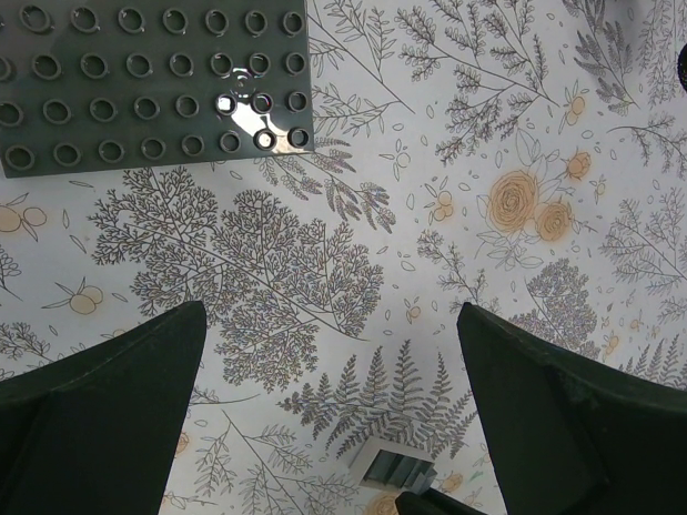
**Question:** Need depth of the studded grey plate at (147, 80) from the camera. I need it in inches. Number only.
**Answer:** 6.9

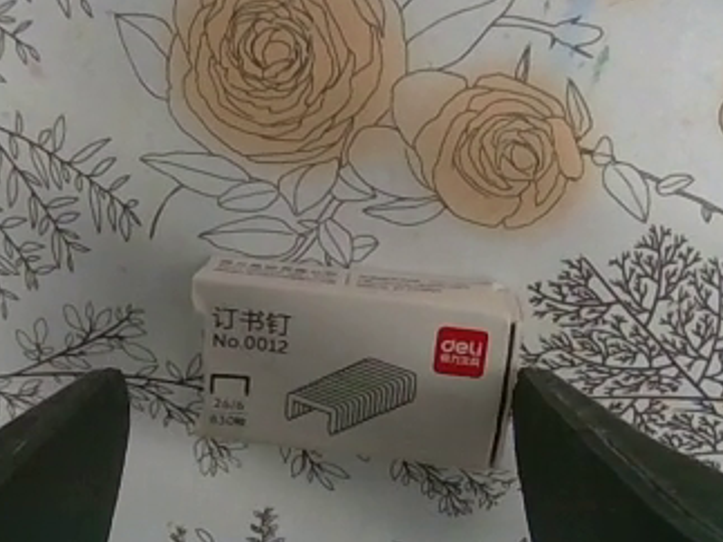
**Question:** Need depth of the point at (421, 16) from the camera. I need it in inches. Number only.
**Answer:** 5.7

